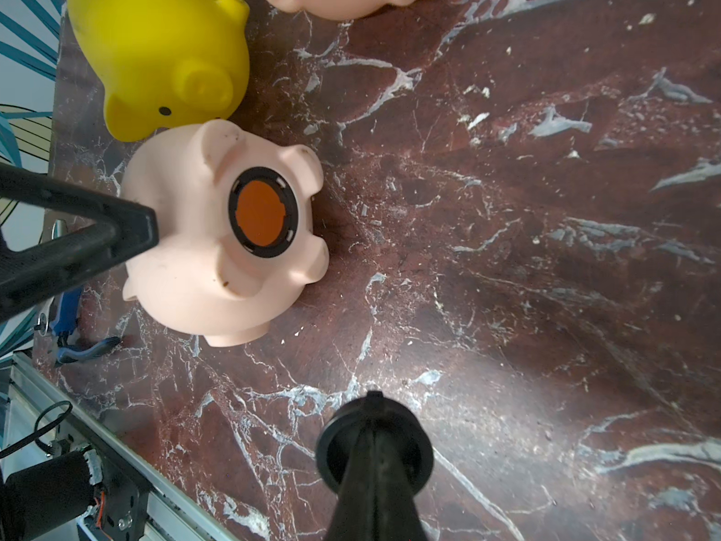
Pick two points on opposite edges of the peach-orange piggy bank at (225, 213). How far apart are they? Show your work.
True size ≈ 11.8 cm
Opposite edges: (225, 120), (226, 346)
Apparent size = √((226 − 225)² + (346 − 120)²) = 226 px
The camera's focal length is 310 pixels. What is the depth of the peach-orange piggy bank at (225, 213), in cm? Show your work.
Distance = focal length × true size ÷ apparent size = 310 × 11.8 ÷ 226 = 16.2 cm
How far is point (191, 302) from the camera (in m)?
0.15
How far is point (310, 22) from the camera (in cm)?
22.8
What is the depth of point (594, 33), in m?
0.15
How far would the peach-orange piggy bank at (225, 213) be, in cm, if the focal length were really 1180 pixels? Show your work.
Distance = focal length × true size ÷ apparent size = 1180 × 11.8 ÷ 226 = 61.6 cm
